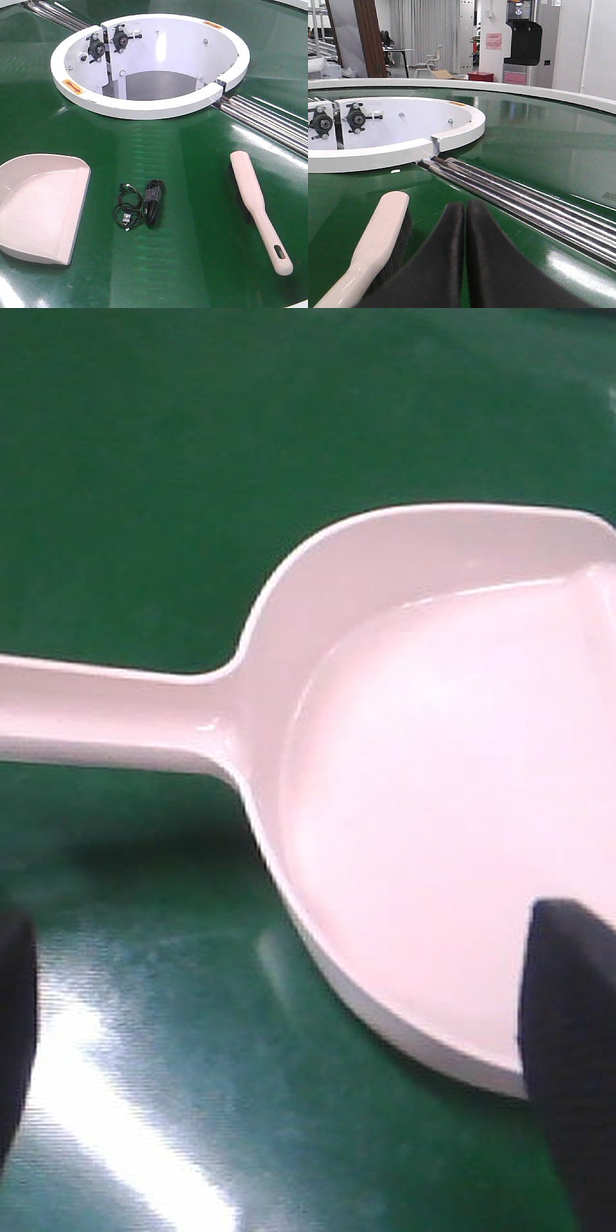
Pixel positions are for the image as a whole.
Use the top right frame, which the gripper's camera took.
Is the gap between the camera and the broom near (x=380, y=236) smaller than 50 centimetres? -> yep
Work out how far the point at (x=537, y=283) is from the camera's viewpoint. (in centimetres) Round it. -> 7 centimetres
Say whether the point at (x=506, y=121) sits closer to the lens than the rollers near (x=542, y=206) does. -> nope
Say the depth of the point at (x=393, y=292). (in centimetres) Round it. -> 7 centimetres
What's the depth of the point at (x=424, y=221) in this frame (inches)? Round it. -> 19 inches
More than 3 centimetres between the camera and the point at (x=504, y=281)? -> yep
